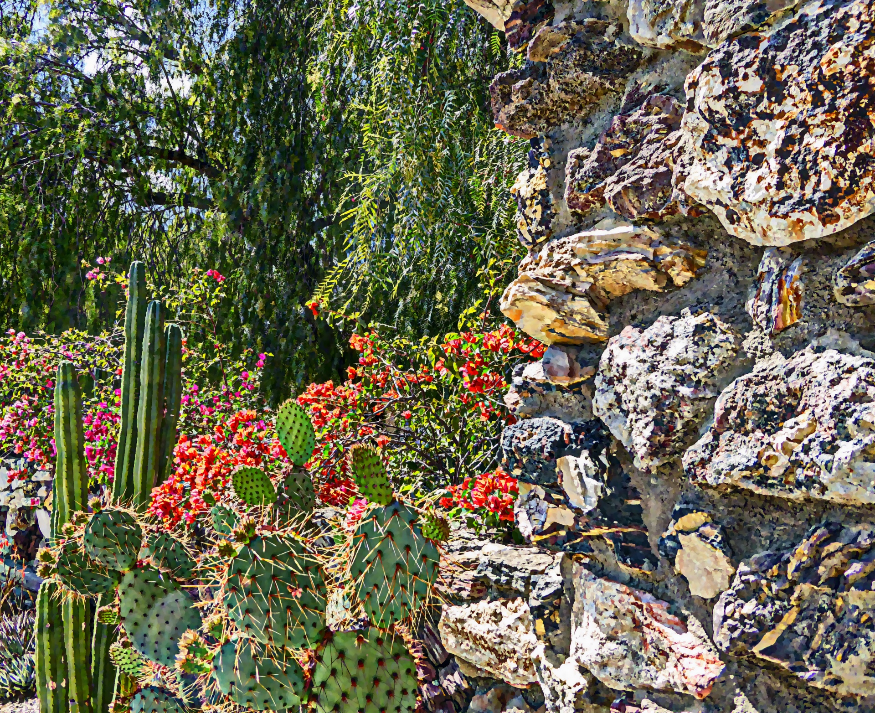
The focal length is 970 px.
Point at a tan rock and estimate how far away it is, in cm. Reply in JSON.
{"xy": [492, 638], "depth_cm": 213.7}
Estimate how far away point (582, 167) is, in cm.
171.6
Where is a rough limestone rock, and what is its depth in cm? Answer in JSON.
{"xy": [591, 280], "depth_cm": 168.6}
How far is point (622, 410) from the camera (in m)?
1.618
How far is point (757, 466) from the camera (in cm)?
141.7
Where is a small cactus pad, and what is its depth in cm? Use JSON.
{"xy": [392, 564], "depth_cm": 200.3}
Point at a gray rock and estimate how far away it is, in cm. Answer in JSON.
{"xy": [662, 384], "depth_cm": 154.1}
